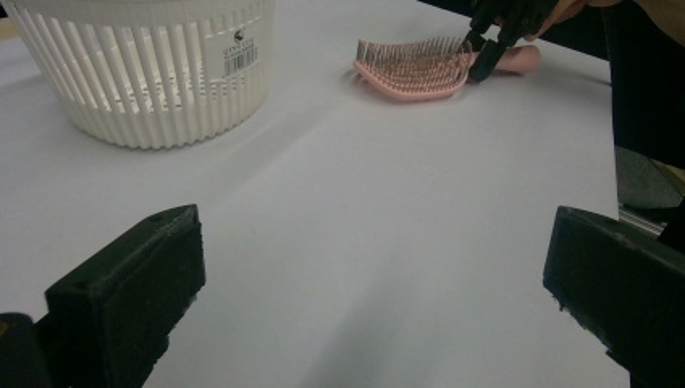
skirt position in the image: not in frame
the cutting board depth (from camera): no cutting board in view
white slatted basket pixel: (x=146, y=68)
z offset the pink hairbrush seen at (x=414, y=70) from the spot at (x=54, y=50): 6.4 inches
